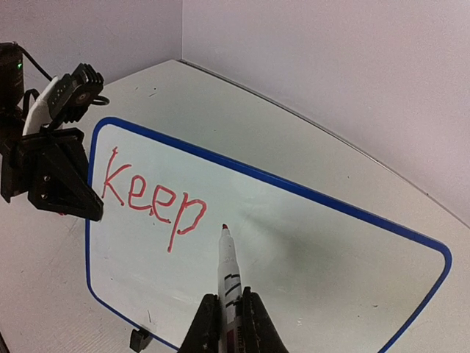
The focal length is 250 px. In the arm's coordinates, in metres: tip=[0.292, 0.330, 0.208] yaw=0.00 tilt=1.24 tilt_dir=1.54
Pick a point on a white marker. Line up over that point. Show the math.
White marker: at (230, 343)
Where the gripper would land: (235, 304)
Gap right in the picture ≈ -0.003 m
Gap up in the picture ≈ -0.019 m
Picture right, in the arm's axes = (cos(yaw), sin(yaw)) = (cos(0.00), sin(0.00)) = (1.000, 0.000)
Picture up, in the arm's axes = (-sin(yaw), cos(yaw)) = (0.000, 1.000)
Move = gap right × picture right + gap up × picture up = -0.003 × (1.000, 0.000) + (-0.019) × (0.000, 1.000) = (-0.003, -0.019) m
Goal = tip + move = (0.292, 0.330) + (-0.003, -0.019) = (0.289, 0.311) m
Length of the move = √((-0.003)² + (-0.019)²) = 0.019 m
Lined up to begin with (within 0.02 m)? 0.019 < 0.02, so yes
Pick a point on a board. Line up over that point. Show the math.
Board: at (338, 273)
Where the gripper would land: (235, 304)
Gap right in the picture ≈ 0.076 m
Gap up in the picture ≈ 0.031 m
Picture right, in the arm's axes = (cos(yaw), sin(yaw)) = (cos(0.00), sin(0.00)) = (1.000, 0.000)
Picture up, in the arm's axes = (-sin(yaw), cos(yaw)) = (0.000, 1.000)
Move = gap right × picture right + gap up × picture up = 0.076 × (1.000, 0.000) + 0.031 × (0.000, 1.000) = (0.076, 0.031) m
Goal = tip + move = (0.292, 0.330) + (0.076, 0.031) = (0.368, 0.361) m
Length of the move = √(0.076² + 0.031²) = 0.082 m
Lined up to begin with (within 0.02 m)? 0.082 ≥ 0.02, so no
